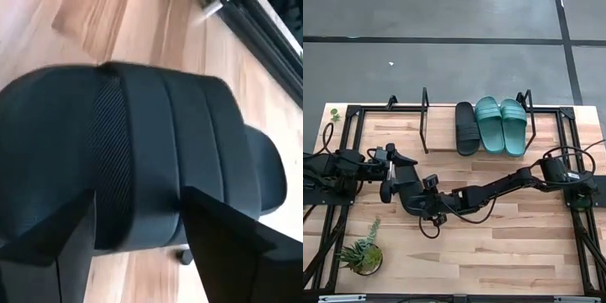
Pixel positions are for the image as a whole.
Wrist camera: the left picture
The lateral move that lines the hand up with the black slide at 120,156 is 0.9 cm to the left.
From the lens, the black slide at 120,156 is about 10.4 cm away.
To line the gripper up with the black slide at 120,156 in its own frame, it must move 1.8 cm up.
